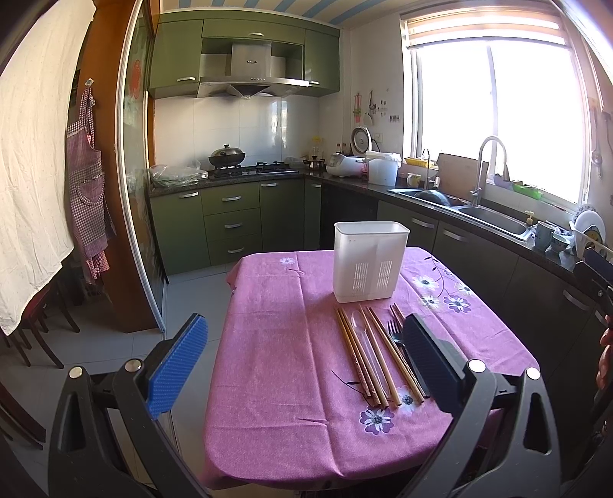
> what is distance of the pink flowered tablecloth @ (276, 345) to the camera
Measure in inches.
15
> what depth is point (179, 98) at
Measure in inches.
64
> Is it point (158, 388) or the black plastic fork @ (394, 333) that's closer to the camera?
point (158, 388)
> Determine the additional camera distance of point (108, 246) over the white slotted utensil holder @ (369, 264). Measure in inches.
20
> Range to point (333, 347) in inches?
15
